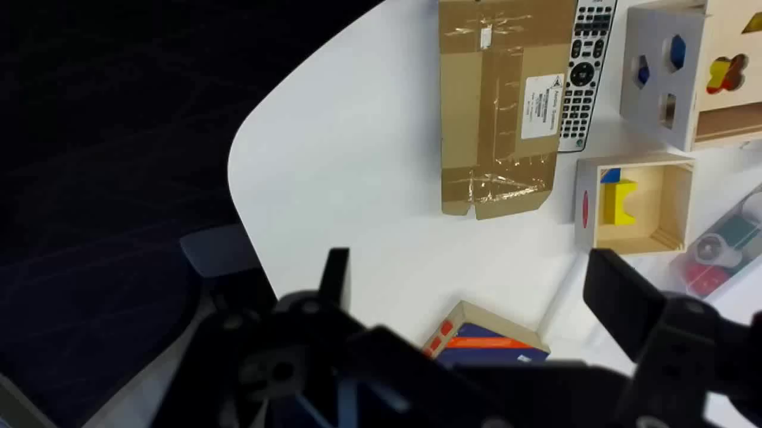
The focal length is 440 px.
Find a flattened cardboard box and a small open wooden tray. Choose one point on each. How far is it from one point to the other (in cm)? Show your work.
Flattened cardboard box: pixel (503, 118), depth ~ 53.8 cm
Small open wooden tray: pixel (636, 245), depth ~ 64.2 cm
Difference in the image plane ~ 27.6 cm
Depth difference = 64.2 - 53.8 = 10.4 cm
Straight-line distance = sqrt(difference in the image plane**2 + depth difference**2) = sqrt(27.6**2 + 10.4**2) = 29.5 cm
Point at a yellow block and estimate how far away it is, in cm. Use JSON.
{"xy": [620, 203], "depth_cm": 61.7}
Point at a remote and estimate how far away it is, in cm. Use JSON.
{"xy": [587, 77], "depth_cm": 55.8}
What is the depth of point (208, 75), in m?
1.341
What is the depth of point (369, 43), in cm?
53.5
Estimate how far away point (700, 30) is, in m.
0.414
